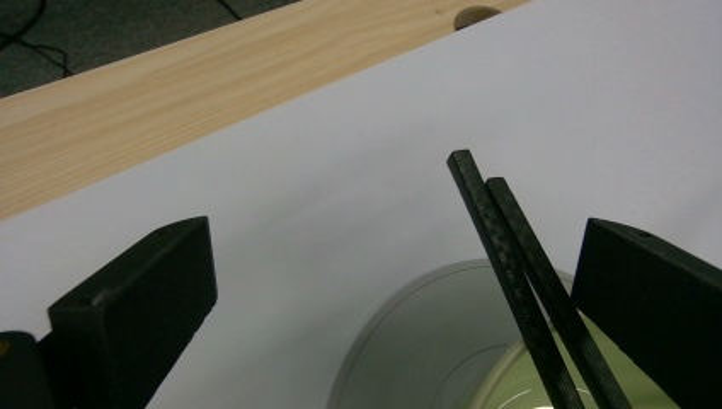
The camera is 17 centimeters above the table.
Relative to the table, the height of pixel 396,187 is 0 centimeters.
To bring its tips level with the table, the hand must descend 6 centimeters.
